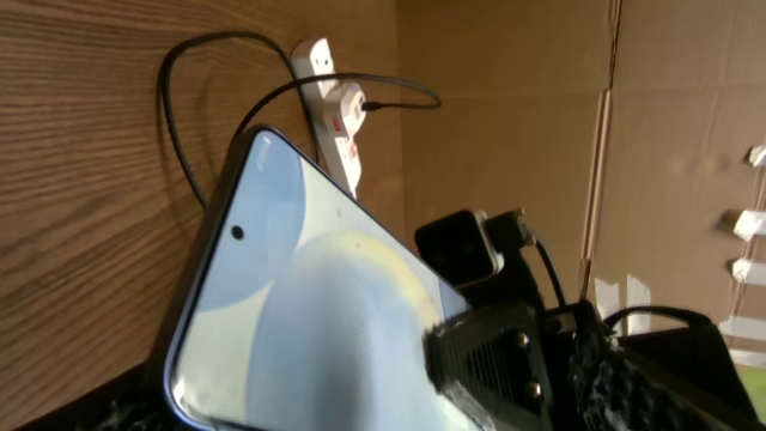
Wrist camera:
Pushing the white socket strip at (x=336, y=115) to the phone at (x=315, y=301) moves it, in depth from the camera, closer
The sideways direction that takes the gripper away from the phone at (x=315, y=301) is right.
With respect to the white socket strip at (x=336, y=115), the fingertips show up on the right side of the frame.
In image terms, the vertical direction the phone at (x=315, y=301) must move to reach the white socket strip at (x=336, y=115) is up.
